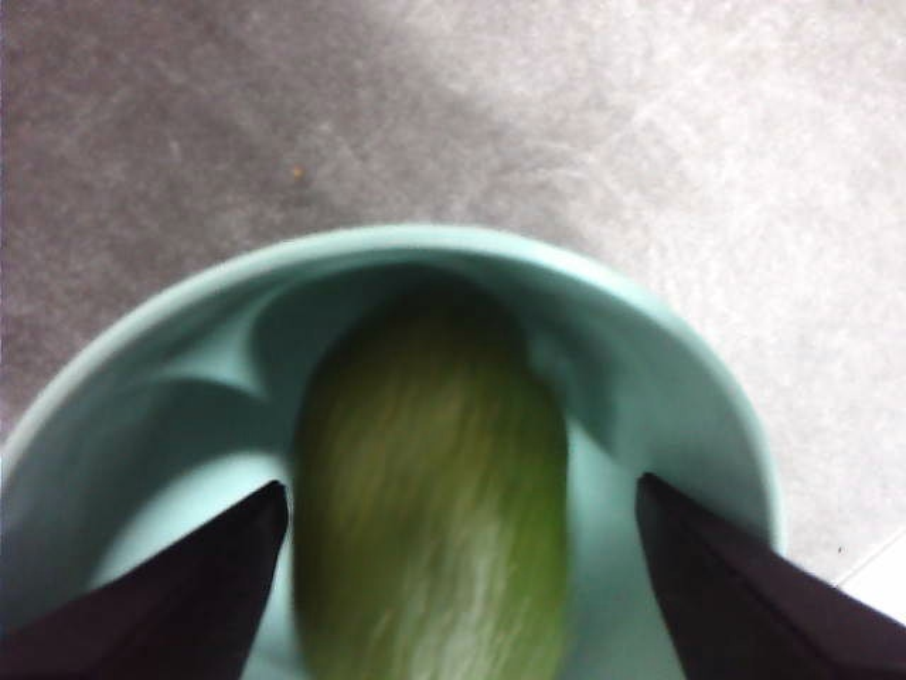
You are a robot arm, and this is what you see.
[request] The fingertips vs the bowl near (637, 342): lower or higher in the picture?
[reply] lower
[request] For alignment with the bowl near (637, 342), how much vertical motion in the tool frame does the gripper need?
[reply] up 3 cm
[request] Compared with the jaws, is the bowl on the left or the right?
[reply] right
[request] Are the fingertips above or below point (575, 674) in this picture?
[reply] above
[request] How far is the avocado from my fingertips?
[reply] 3 cm
